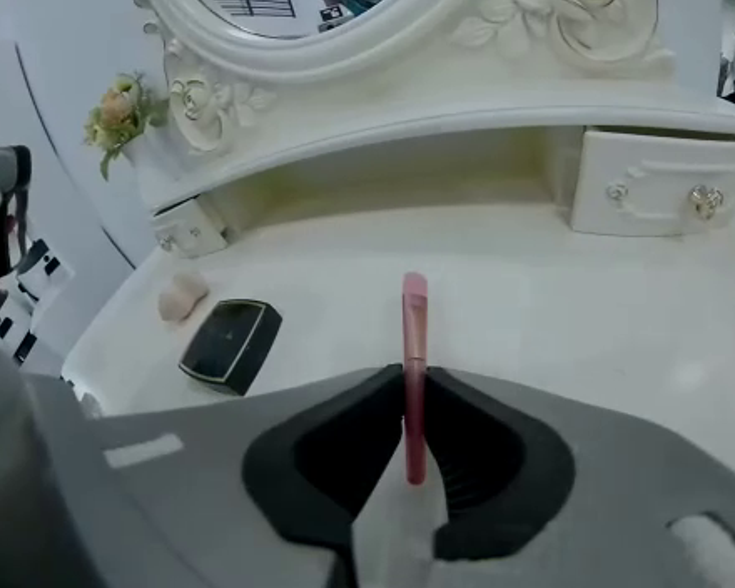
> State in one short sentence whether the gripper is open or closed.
The gripper is closed around a slim pink brush.
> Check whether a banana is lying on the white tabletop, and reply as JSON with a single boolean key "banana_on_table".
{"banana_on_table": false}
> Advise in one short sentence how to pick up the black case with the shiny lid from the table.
Grip it gently by its opposite side edges, keeping it level and avoiding pressure on the shiny lid.
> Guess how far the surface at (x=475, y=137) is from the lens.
21.7 centimetres.
